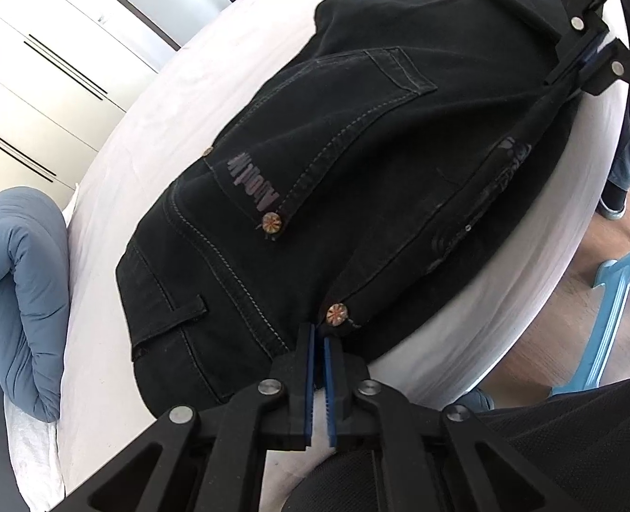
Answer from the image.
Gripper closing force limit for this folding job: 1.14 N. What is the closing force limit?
The closing force limit is 1.14 N.
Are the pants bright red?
No, they're black.
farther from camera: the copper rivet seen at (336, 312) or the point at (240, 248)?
the point at (240, 248)
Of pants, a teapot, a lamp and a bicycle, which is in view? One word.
Pants
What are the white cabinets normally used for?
Storing things
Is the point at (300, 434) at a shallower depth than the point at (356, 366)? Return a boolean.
true
